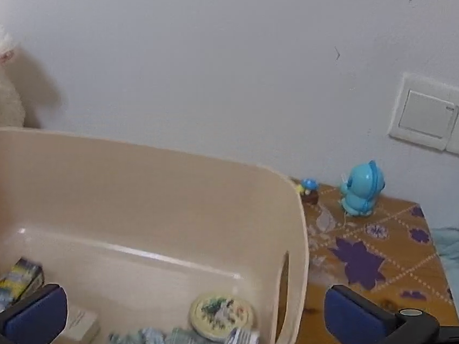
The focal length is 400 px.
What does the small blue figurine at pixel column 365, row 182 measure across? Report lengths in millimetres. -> 42
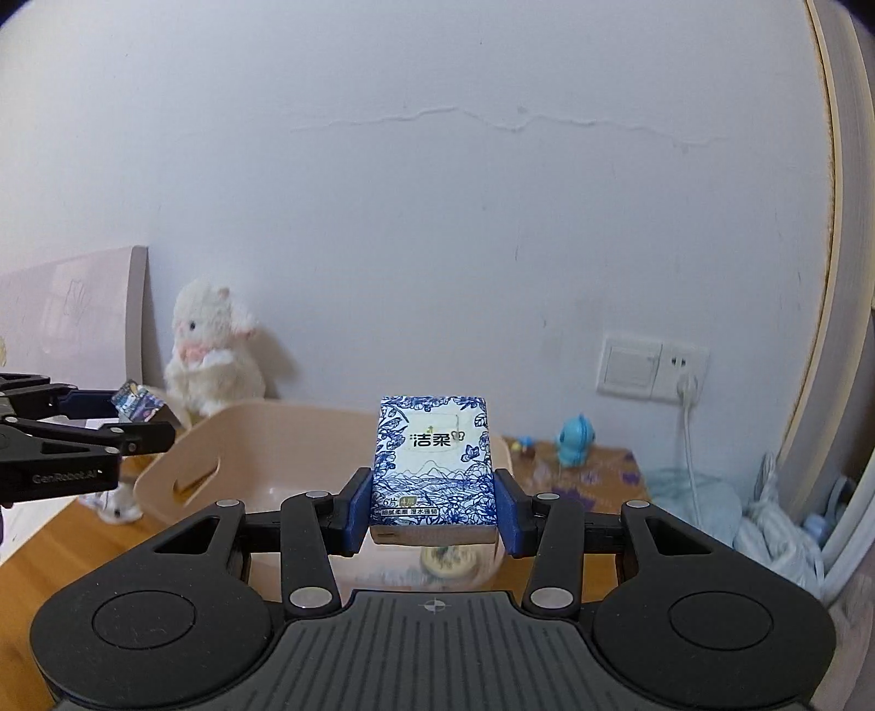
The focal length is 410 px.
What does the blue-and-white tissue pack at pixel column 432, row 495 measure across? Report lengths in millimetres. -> 40
